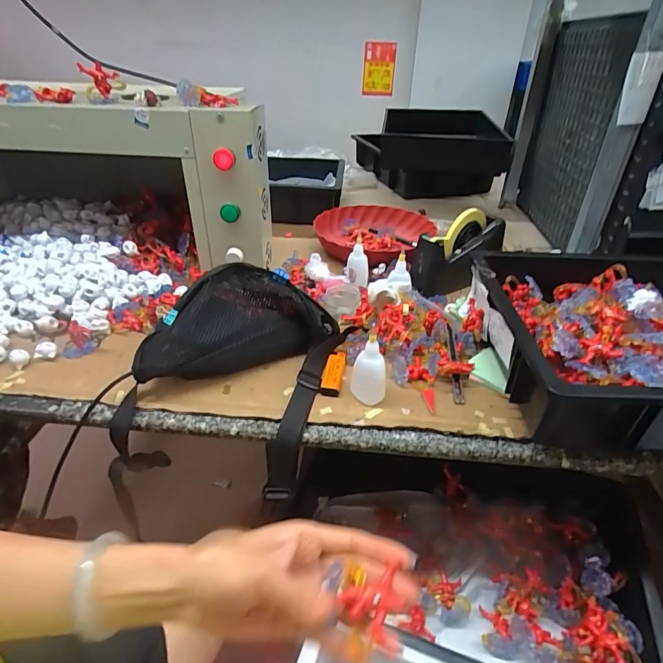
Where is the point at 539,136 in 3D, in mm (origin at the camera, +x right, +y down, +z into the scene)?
(509, -476, 1040)

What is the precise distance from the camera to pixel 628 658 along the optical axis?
18.62 inches

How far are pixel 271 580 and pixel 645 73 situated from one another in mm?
751

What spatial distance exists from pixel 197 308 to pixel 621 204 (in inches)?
25.39

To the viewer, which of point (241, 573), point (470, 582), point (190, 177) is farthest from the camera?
point (190, 177)

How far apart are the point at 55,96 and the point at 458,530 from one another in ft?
2.903

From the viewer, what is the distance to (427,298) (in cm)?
68.2

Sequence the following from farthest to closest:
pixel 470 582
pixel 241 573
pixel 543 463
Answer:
1. pixel 470 582
2. pixel 543 463
3. pixel 241 573

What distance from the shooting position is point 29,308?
66.0 cm

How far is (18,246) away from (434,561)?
890mm

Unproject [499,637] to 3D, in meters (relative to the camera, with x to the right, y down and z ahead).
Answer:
(0.204, 0.373, 0.519)

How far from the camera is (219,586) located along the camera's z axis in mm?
275

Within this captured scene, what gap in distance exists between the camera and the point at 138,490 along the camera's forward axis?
0.544m

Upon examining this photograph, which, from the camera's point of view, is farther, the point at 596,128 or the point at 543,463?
the point at 596,128

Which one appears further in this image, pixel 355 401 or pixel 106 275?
pixel 106 275

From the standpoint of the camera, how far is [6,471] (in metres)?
0.772

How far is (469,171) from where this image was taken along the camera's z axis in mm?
1219

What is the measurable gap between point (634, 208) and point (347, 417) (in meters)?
0.547

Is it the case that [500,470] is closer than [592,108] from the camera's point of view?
Yes

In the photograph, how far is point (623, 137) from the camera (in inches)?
23.88

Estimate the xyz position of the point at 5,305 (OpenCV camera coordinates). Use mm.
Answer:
(-508, -41, 665)

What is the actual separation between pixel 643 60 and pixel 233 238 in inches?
24.44

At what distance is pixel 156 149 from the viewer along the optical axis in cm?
63.4
